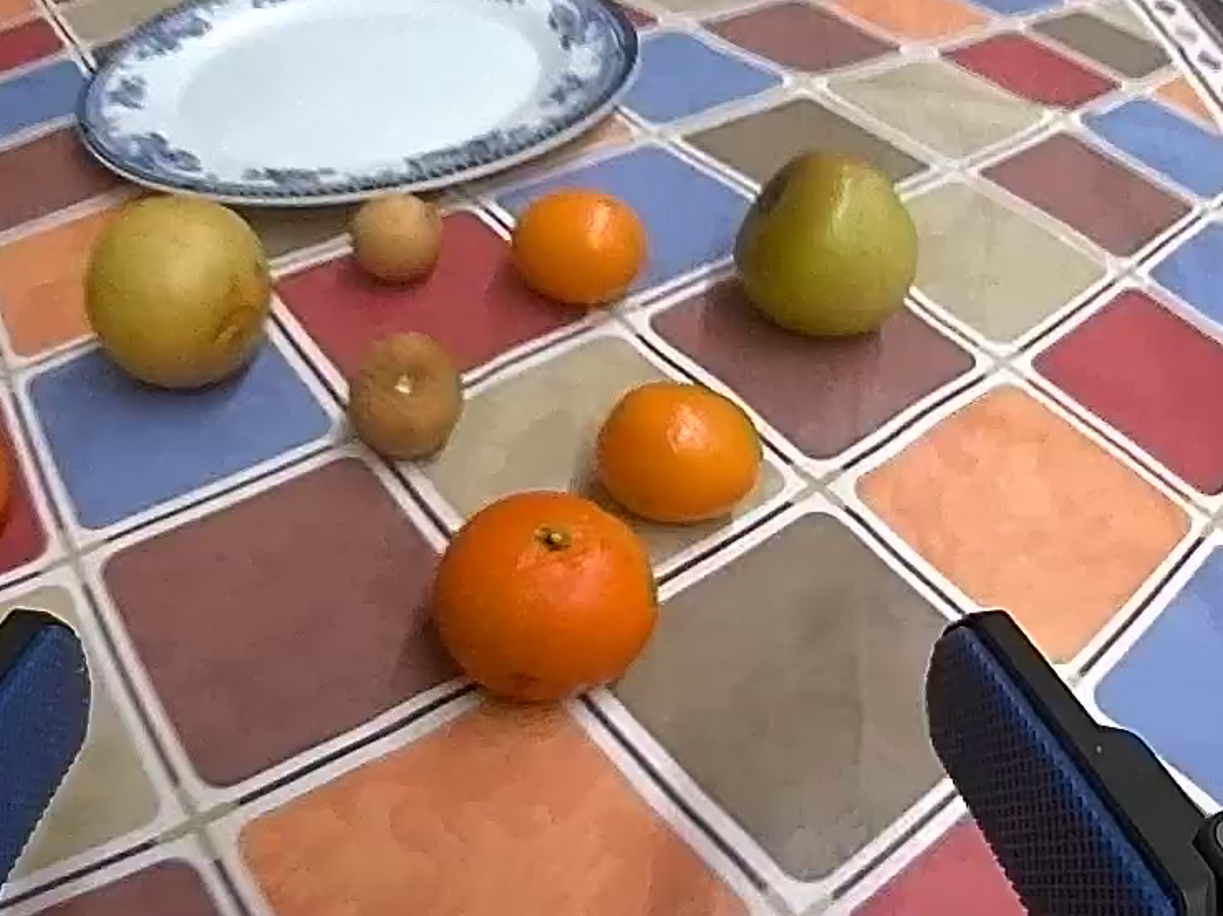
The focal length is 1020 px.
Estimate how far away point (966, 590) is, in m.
0.20
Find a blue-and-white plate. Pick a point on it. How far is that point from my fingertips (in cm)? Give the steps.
Where the fingertips would meet: pixel (516, 596), depth ≈ 12.9 cm
Blue-and-white plate: pixel (368, 73), depth ≈ 39.7 cm
Forward = object depth − fingertip depth = 39.7 − 12.9 = 26.8 cm
Right of the fingertips ≈ -5.7 cm
Down from the fingertips ≈ -13.3 cm
Total distance = √(forward² + right² + down²) = √(26.8² + (-5.7)² + (-13.3)²) = 30.5 cm
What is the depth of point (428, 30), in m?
0.43
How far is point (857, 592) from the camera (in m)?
0.20
